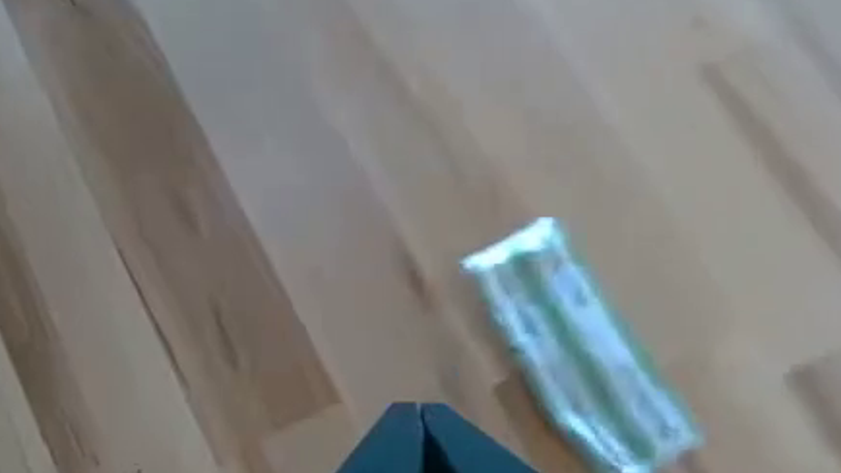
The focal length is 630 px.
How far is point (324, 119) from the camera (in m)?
0.23
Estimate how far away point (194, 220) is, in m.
0.21
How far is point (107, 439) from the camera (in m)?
0.20
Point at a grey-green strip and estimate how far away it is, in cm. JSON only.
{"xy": [582, 349], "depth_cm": 21.1}
